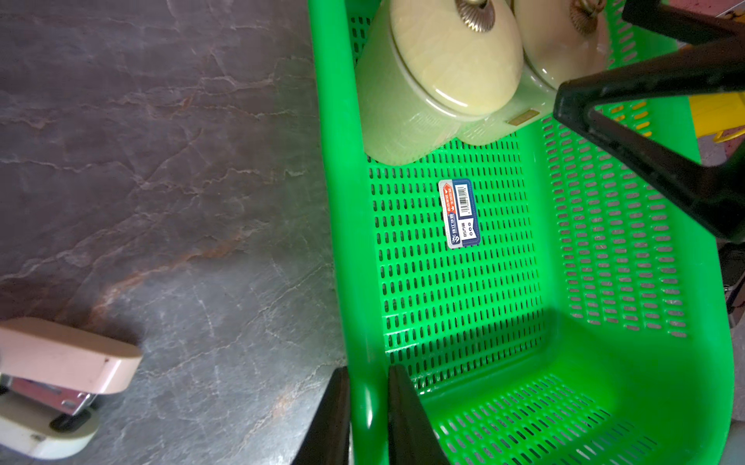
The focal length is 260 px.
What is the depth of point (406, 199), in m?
0.211
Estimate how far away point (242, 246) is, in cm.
17.0
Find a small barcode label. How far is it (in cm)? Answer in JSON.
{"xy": [461, 189], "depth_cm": 23.3}
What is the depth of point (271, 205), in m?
0.178
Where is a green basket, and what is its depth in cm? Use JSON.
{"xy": [557, 334], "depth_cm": 25.2}
